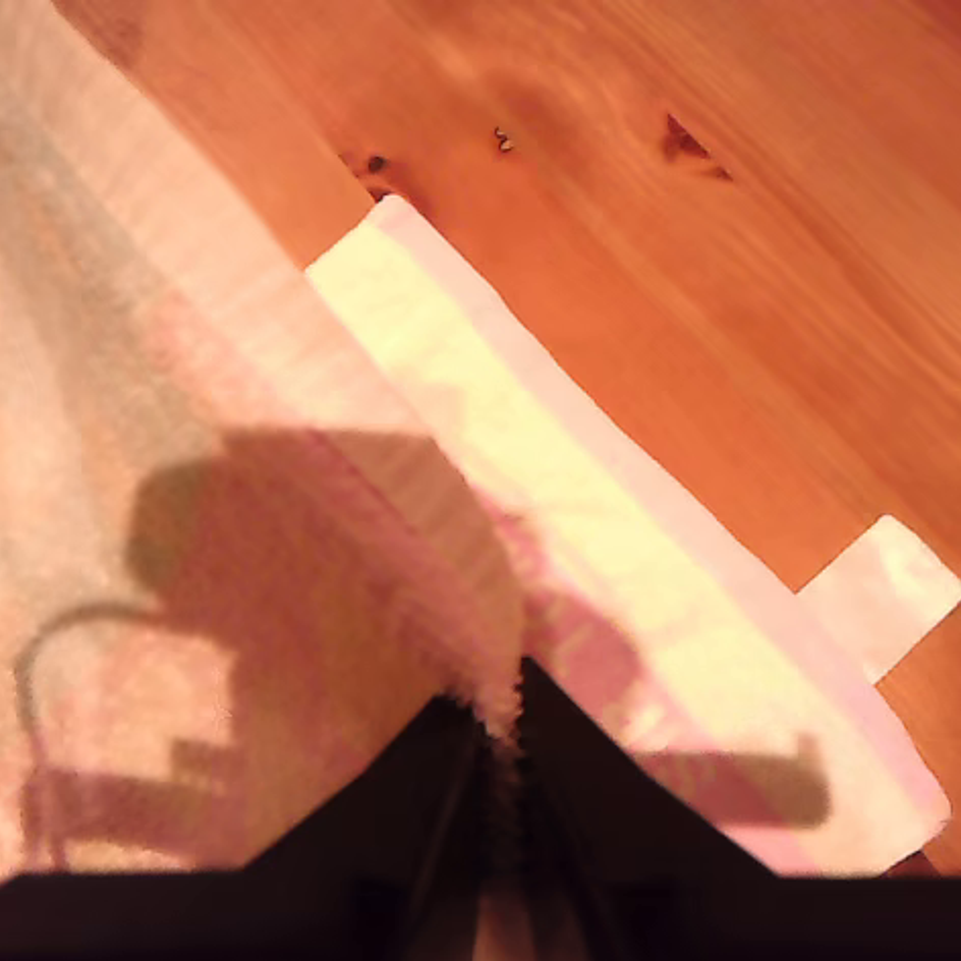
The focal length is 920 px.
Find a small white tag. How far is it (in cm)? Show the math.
Pixel: (880, 591)
Opposite edges: (837, 638), (929, 550)
Span in the image = √((929 - 837)² + (638 - 550)²) = 127 px
Physical span ≈ 3.5 cm
Depth = focal length × physical span / span in the image = 920 × 3.5 / 127 = 25.4 cm
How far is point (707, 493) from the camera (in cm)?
25.2
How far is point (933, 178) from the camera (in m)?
0.283
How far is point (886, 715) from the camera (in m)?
0.233
